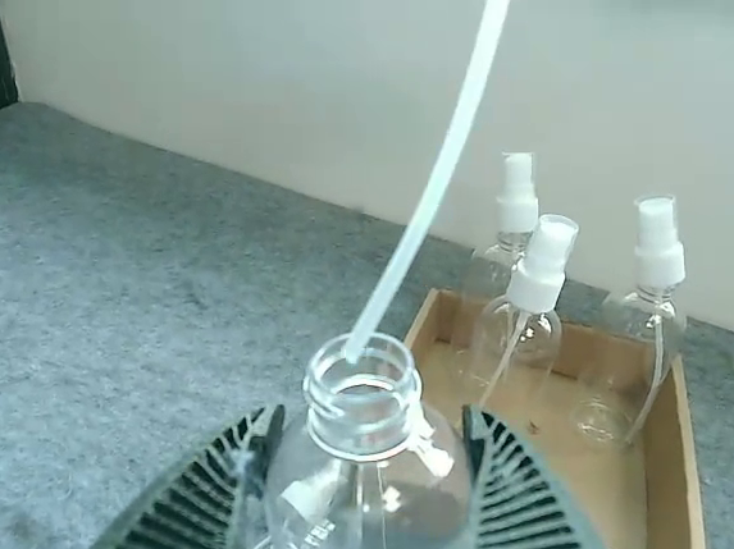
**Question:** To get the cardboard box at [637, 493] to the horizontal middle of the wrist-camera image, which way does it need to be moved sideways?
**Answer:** left

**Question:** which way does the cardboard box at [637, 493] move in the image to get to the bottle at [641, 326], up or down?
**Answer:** up

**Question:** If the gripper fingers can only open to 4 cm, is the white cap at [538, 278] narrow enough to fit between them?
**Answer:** Yes.

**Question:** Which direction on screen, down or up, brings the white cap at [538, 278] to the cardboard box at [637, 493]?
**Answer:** down

